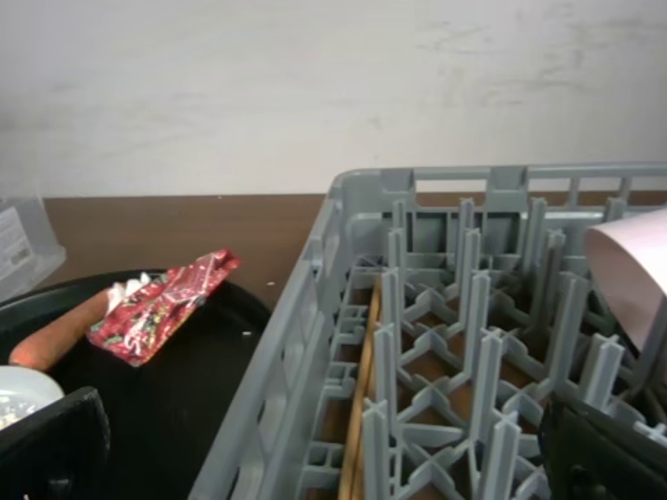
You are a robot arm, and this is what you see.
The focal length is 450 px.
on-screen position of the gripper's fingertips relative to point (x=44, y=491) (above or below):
above
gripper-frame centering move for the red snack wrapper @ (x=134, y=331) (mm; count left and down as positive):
151, 143
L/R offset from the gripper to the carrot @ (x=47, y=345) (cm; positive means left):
21.8
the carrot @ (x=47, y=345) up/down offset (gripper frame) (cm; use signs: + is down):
14.9
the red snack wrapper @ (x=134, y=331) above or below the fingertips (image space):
above
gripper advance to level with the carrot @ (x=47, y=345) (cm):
22.2
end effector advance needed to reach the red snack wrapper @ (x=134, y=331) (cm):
23.3
